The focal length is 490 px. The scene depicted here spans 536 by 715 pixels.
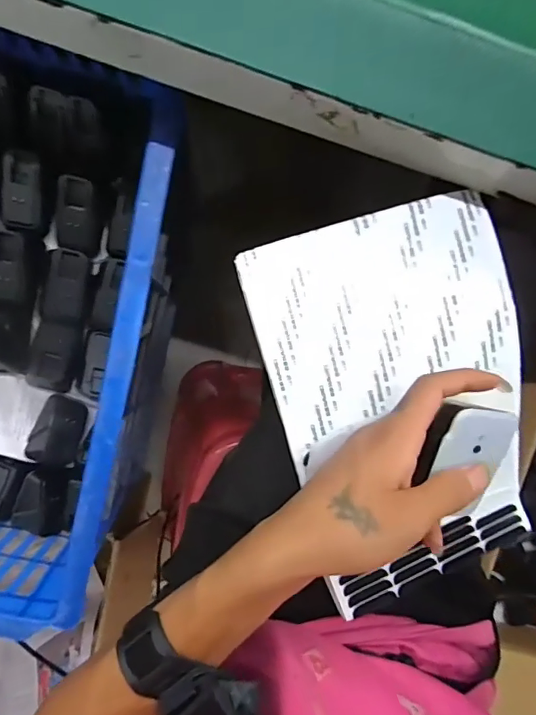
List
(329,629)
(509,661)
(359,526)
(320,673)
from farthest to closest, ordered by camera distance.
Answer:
(509,661) → (329,629) → (320,673) → (359,526)

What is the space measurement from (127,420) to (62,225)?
0.775 ft

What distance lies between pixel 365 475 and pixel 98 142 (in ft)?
1.232

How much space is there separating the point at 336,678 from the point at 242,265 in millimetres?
280

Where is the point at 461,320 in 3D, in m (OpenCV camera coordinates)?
(0.127, -0.023, 0.334)

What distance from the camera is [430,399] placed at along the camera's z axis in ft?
0.891

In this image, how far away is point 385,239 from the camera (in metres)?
0.331

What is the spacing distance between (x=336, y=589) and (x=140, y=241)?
29.3cm

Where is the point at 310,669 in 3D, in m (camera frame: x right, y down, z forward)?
(0.028, 0.204, 0.305)

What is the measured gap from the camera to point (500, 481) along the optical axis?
0.380 m

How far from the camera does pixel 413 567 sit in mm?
367

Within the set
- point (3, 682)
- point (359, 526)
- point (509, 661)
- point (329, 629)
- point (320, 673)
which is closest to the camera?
point (359, 526)

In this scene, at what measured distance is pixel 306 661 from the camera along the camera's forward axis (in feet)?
1.023

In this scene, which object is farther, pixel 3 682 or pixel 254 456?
pixel 3 682

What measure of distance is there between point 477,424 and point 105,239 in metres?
0.366

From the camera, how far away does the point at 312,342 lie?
328 millimetres

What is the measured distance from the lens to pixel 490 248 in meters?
0.334

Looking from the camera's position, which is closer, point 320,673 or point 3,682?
point 320,673

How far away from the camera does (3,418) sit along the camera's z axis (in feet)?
1.553

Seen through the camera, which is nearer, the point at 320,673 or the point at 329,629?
the point at 320,673

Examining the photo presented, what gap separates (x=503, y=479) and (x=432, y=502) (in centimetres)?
15.5

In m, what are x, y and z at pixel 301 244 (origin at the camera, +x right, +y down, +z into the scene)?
(0.021, -0.071, 0.327)

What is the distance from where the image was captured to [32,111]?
0.441m
